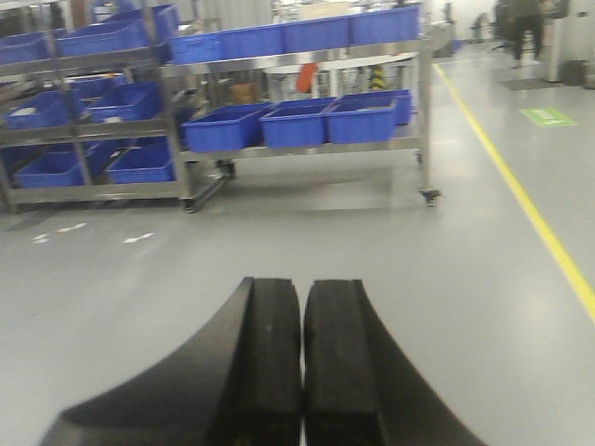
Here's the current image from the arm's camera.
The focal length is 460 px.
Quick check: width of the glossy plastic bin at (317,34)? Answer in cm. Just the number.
13.7
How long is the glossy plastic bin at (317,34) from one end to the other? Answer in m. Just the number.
0.316
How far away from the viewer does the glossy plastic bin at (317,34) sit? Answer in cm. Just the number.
228.3
